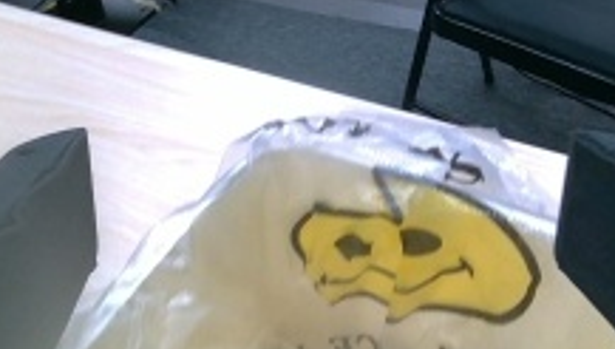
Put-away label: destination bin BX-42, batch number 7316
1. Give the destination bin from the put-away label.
BX-42
2. Guess how far the point at <571, 228> is from the lens. (in centimeters) Round it. Just the number.
9
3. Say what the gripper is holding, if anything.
nothing visibly gripped
4. Pick the nearer of the point at <97, 188> and the plastic bag @ <381, 265>.
plastic bag @ <381, 265>
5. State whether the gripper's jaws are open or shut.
open
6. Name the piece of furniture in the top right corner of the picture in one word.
chair
7. Quick one: depth of the point at <327, 157>? (in centimeters) Round it. Just the number.
23
